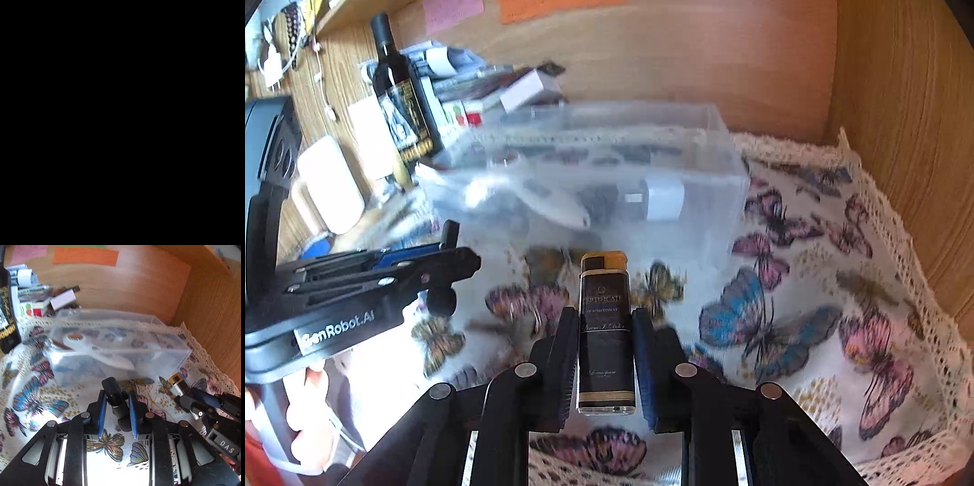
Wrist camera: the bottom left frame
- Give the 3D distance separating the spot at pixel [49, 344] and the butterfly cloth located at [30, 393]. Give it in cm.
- 9.4 centimetres
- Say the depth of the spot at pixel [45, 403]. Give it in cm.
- 13.6 centimetres
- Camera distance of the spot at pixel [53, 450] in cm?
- 4.5 centimetres
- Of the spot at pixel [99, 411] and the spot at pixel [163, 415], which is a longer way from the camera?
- The spot at pixel [163, 415]
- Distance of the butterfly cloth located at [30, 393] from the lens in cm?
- 13.6 centimetres
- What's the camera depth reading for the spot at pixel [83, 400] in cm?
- 15.8 centimetres
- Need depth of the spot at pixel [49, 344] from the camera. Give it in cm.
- 11.3 centimetres
